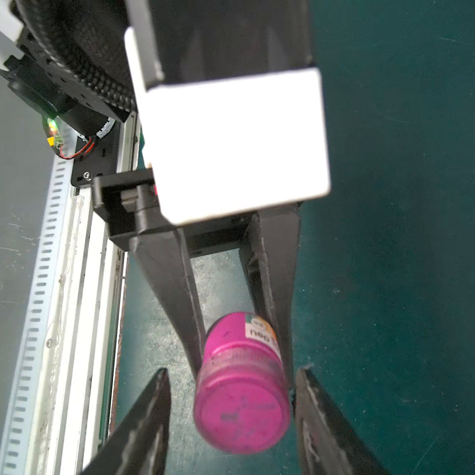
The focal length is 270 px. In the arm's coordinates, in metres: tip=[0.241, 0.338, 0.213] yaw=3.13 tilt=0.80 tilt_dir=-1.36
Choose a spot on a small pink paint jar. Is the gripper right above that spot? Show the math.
Small pink paint jar: at (241, 406)
Spot straight below the gripper: (228, 383)
Error right in the image ≈ 0.005 m
Error up in the image ≈ -0.005 m
Image right, in the arm's axes = (cos(yaw), sin(yaw)) = (cos(3.13), sin(3.13)) = (-1.000, 0.012)
Image up, in the arm's axes = (-sin(yaw), cos(yaw)) = (-0.012, -1.000)
Move = error right * image right + error up * image up = 0.005 * (-1.000, 0.012) + (-0.005) * (-0.012, -1.000) = (-0.005, 0.005) m
New position = tip + move = (0.241, 0.338) + (-0.005, 0.005) = (0.236, 0.343) m
Distance to move = sqrt((-0.005)^2 + 0.005^2) = 0.007 m
Lined up (within 0.02 m)? 0.007 < 0.02, so yes
